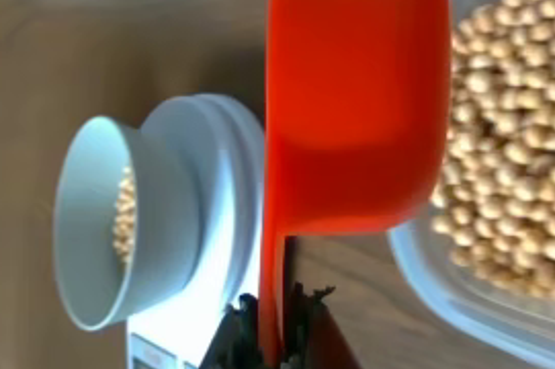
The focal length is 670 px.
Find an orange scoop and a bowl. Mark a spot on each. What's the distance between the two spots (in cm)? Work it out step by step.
Orange scoop: at (357, 74), depth ≈ 10.1 cm
Bowl: at (171, 214), depth ≈ 34.8 cm
Gap in the image plane ≈ 8.2 cm
Depth gap = 34.8 - 10.1 = 24.7 cm
Total distance = √(gap in the image plane² + depth gap²) = √(8.2² + 24.7²) = 26.0 cm
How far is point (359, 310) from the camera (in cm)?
31.6
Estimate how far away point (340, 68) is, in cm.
10.1
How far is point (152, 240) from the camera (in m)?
0.338
